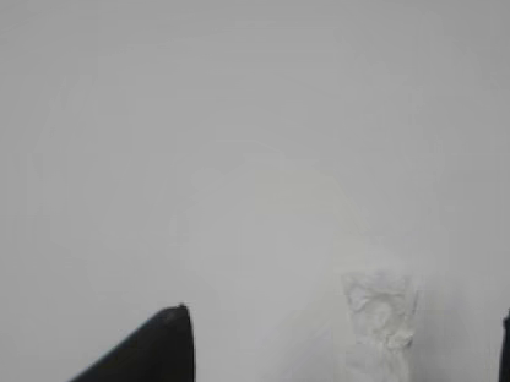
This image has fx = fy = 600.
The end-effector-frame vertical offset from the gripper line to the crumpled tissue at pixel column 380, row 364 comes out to 13.5 cm down.
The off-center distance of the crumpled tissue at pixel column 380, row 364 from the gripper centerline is 2.1 cm to the right.
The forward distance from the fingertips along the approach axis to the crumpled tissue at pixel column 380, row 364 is 18.2 cm.
